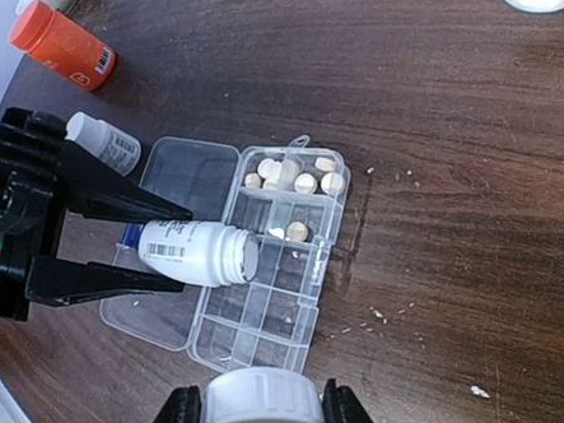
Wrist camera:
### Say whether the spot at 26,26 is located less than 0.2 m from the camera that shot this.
No

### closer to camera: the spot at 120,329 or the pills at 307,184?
pills at 307,184

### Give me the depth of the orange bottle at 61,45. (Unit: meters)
0.352

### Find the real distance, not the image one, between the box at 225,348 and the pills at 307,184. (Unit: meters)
0.103

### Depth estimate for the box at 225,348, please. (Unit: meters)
0.237

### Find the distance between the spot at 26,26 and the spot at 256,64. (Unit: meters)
0.225

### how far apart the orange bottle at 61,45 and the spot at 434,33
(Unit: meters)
0.329

